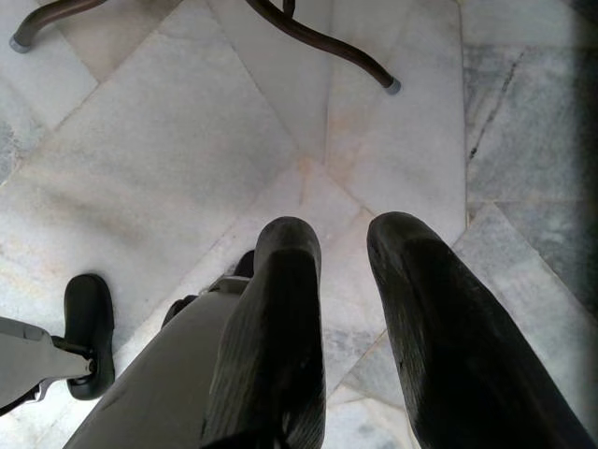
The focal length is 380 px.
What's the camera's distance to the spot at pixel 144,237? 0.627 m
Camera-to-spot at pixel 171,122 range? 0.638 m
What distance is there between the spot at pixel 163,177 and the spot at pixel 144,237? 0.105 m
quick q: the spot at pixel 52,401 under 1 m from the cam? yes
